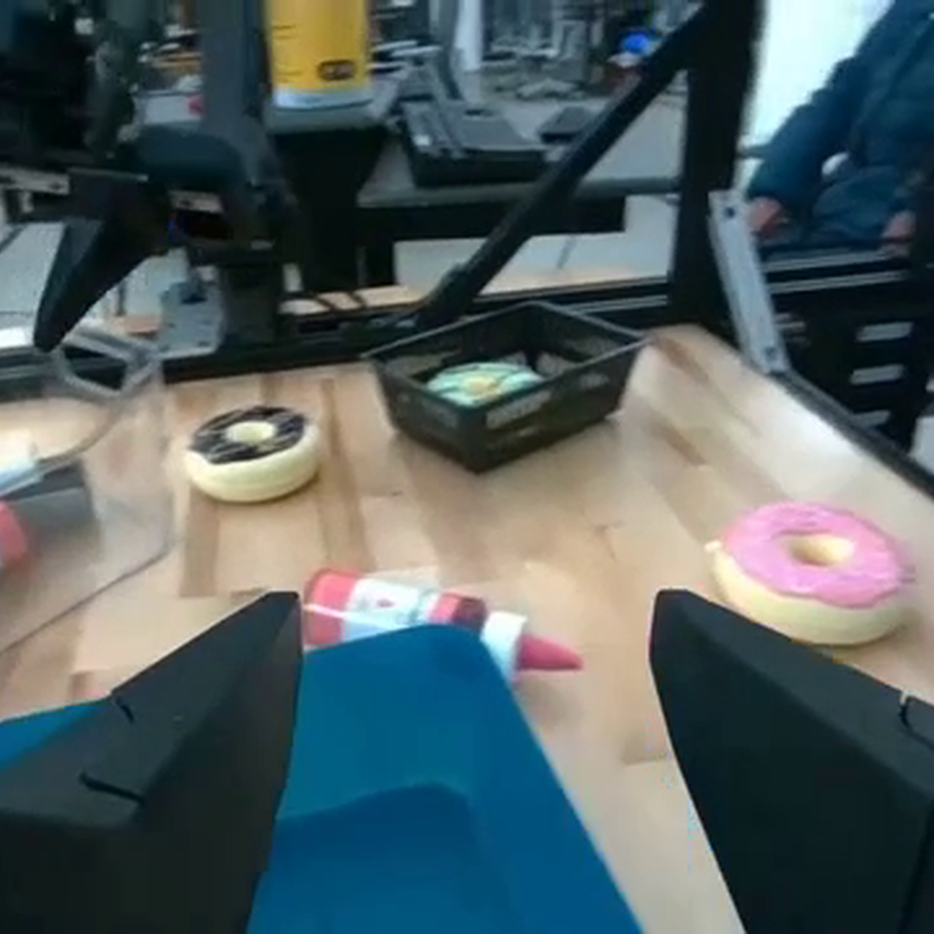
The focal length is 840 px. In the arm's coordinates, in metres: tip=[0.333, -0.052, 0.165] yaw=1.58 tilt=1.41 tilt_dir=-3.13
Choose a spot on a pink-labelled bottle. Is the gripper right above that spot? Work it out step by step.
Pink-labelled bottle: pixel (359, 605)
Spot straight below the gripper: below the image
Error right in the image ~ -0.038 m
Error up in the image ~ 0.197 m
Image right, in the arm's axes = (cos(yaw), sin(yaw)) = (cos(1.58), sin(1.58)) = (-0.009, 1.000)
Image up, in the arm's axes = (-sin(yaw), cos(yaw)) = (-1.000, -0.009)
Move = error right * image right + error up * image up = -0.038 * (-0.009, 1.000) + 0.197 * (-1.000, -0.009) = (-0.197, -0.040) m
Target = tip + move = (0.333, -0.052) + (-0.197, -0.040) = (0.136, -0.092) m
Distance to move = sqrt((-0.197)**2 + (-0.040)**2) = 0.201 m
Lined up (within 0.02 m)? 0.201 >= 0.02, so no
